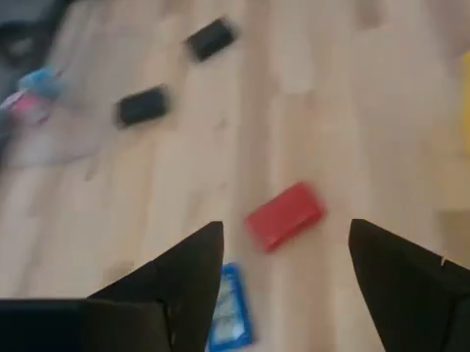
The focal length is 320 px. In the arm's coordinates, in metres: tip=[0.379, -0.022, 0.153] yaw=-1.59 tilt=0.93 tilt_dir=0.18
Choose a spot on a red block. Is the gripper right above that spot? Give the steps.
Red block: at (283, 215)
Going straight down, the gripper lands at: (330, 310)
Gap right in the picture ~ -0.028 m
Gap up in the picture ~ 0.074 m
Picture right, in the arm's axes = (cos(yaw), sin(yaw)) = (cos(-1.59), sin(-1.59)) = (-0.019, -1.000)
Picture up, in the arm's axes = (-sin(yaw), cos(yaw)) = (1.000, -0.019)
Move = gap right * picture right + gap up * picture up = -0.028 * (-0.019, -1.000) + 0.074 * (1.000, -0.019) = (0.075, 0.027) m
New position = tip + move = (0.379, -0.022) + (0.075, 0.027) = (0.454, 0.005) m
Length of the move = sqrt(0.075**2 + 0.027**2) = 0.080 m
Lined up (within 0.02 m)? 0.080 >= 0.02, so no
